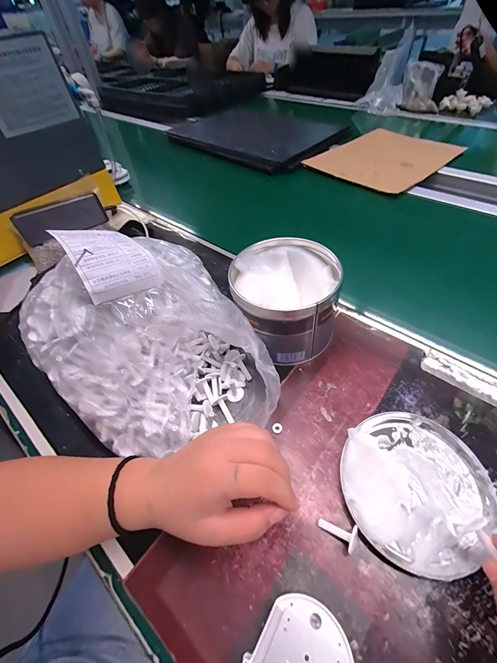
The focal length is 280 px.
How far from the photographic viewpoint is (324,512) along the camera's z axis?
0.256 m

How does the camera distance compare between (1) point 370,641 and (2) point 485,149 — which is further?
(2) point 485,149

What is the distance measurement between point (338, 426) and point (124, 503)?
0.208 m

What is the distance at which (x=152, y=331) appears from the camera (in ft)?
1.068

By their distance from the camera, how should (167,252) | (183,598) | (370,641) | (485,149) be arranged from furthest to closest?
(485,149)
(167,252)
(183,598)
(370,641)

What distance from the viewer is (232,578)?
0.238 m

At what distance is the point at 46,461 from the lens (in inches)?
11.01

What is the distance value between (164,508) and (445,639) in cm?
22.2

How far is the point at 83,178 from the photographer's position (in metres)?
0.544

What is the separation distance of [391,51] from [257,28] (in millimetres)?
904

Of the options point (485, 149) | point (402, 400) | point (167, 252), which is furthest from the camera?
point (485, 149)

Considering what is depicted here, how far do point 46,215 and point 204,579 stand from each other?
548mm

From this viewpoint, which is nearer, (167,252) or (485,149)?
(167,252)

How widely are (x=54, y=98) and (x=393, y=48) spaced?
1179 mm

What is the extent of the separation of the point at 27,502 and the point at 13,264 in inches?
18.02

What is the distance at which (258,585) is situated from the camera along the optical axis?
233 mm

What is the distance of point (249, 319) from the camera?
31.0 cm

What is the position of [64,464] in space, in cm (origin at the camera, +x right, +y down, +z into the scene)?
(-17.0, 12.3, 27.8)

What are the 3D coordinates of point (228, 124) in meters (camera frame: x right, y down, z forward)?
(-0.077, -0.854, 1.162)

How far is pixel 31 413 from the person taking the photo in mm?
362

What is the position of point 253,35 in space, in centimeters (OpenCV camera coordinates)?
(3.3, -159.3, 149.4)

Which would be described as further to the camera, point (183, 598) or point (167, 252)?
point (167, 252)

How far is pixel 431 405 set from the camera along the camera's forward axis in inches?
12.01
